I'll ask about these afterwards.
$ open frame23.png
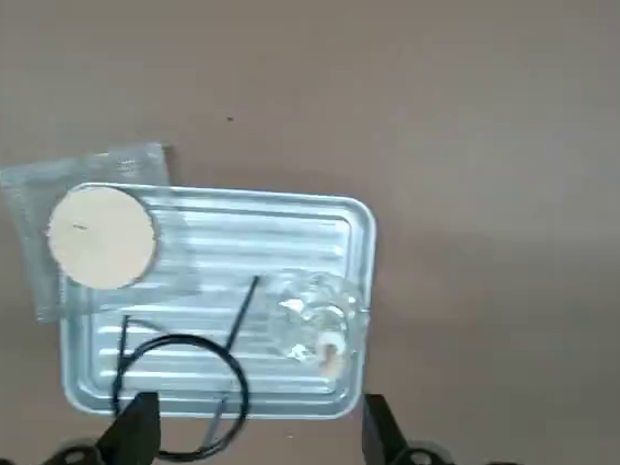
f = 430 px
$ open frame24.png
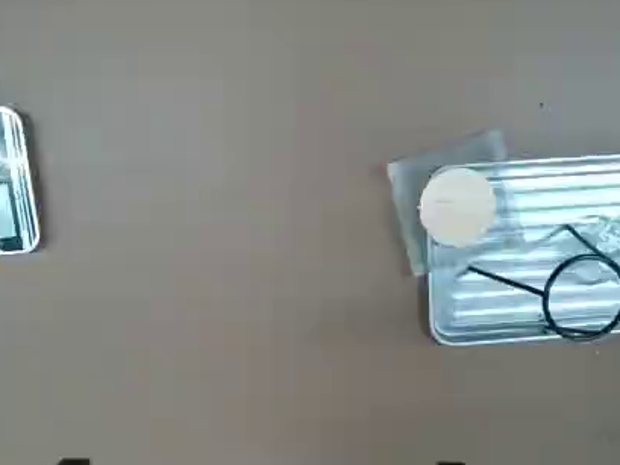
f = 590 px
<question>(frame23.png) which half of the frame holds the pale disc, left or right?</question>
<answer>left</answer>
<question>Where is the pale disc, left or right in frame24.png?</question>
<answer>right</answer>
